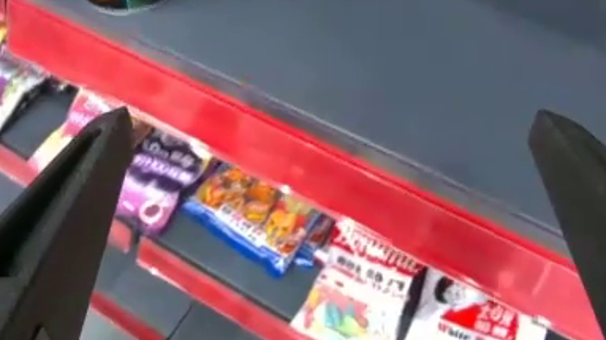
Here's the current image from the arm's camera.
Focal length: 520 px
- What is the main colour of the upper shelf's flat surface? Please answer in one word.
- Grey
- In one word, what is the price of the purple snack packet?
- Unknown
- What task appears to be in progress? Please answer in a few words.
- Possibly picking or stocking shelf items
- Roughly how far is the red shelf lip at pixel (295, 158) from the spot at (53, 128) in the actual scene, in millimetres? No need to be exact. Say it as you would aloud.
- six hundred sixteen millimetres
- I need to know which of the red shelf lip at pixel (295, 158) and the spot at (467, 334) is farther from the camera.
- the spot at (467, 334)
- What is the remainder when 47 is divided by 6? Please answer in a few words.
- The remainder is five
